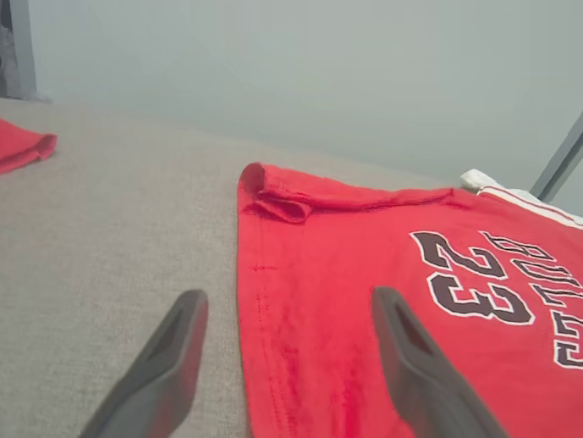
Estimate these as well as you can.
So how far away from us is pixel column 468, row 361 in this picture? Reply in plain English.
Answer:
24.6 centimeters, roughly.
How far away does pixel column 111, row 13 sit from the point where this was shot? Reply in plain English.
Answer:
Somewhere near 69.6 centimeters.
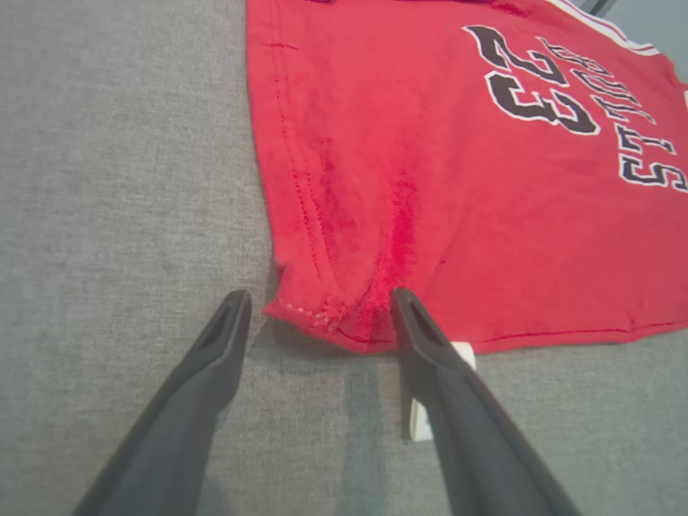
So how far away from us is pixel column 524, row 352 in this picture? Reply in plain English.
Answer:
14.4 centimeters, roughly.
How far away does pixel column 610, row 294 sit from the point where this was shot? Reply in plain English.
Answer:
Somewhere near 16.5 centimeters.
